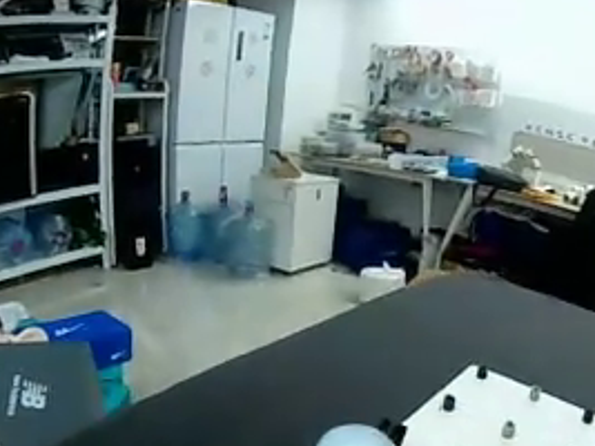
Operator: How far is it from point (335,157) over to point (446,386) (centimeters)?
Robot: Roughly 308.1 centimeters.
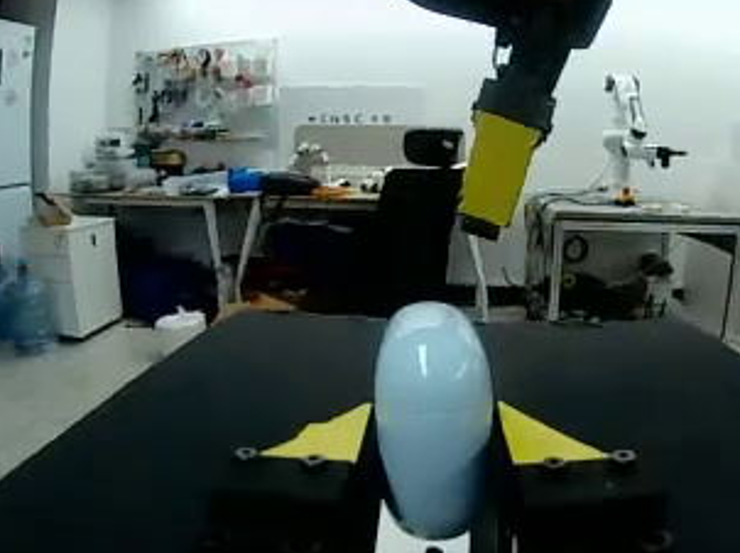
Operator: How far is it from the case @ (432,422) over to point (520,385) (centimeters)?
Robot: Roughly 44.9 centimeters.
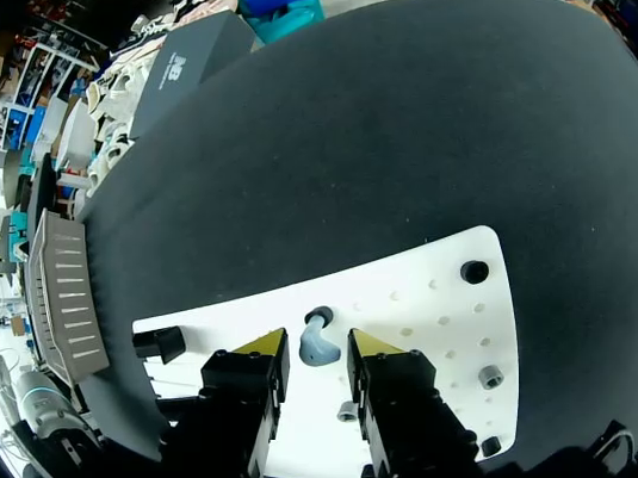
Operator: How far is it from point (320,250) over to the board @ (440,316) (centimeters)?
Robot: Roughly 7.4 centimeters.
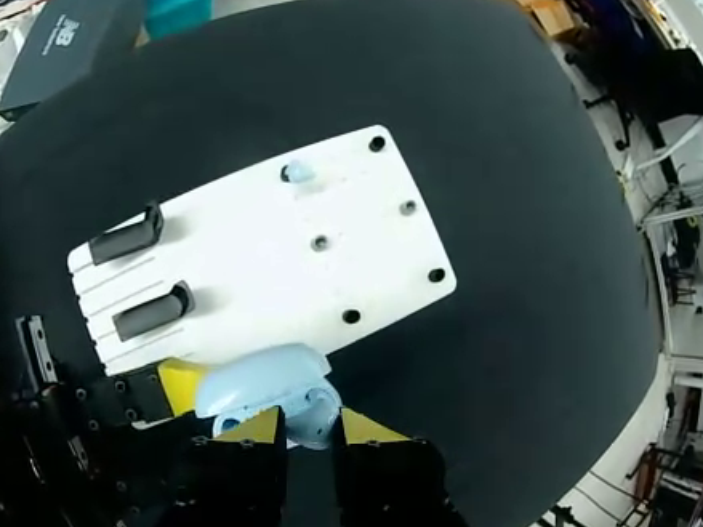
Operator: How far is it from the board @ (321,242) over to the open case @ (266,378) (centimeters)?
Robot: Roughly 16.5 centimeters.
